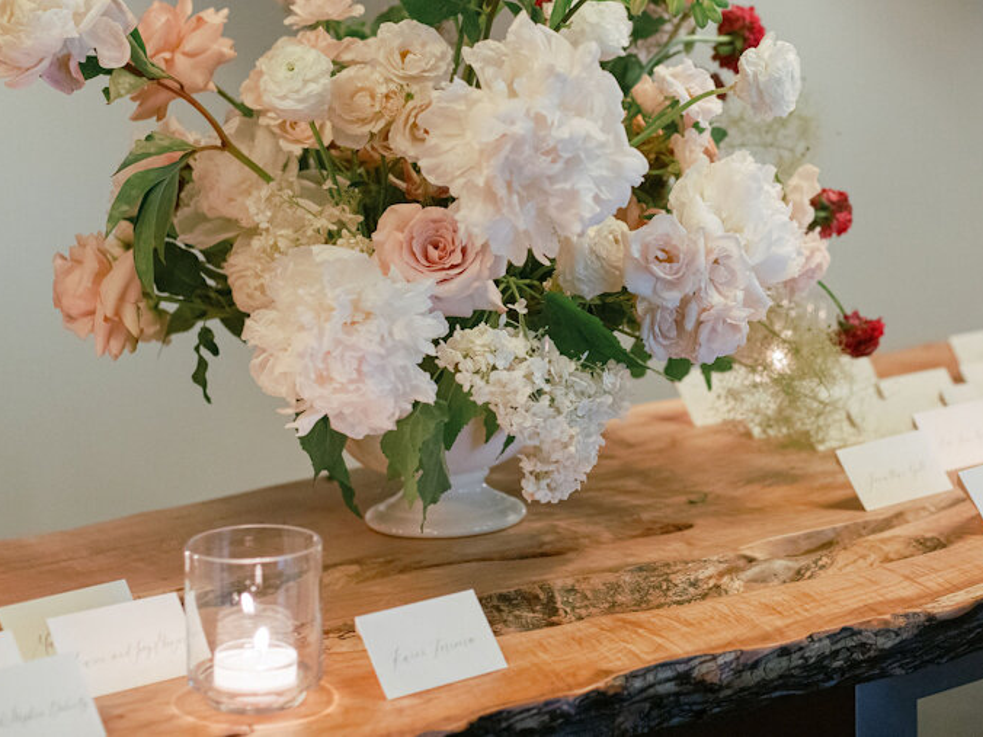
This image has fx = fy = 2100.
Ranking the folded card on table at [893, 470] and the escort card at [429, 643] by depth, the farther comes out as the folded card on table.
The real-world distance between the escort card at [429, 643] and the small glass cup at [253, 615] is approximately 0.11 metres.
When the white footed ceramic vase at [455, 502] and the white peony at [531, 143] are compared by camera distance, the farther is the white footed ceramic vase.
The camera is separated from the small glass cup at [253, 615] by 1.20 metres.
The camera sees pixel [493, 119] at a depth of 1.23 metres.
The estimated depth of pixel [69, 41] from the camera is 1.30 metres.
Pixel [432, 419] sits 1.34 metres from the camera.
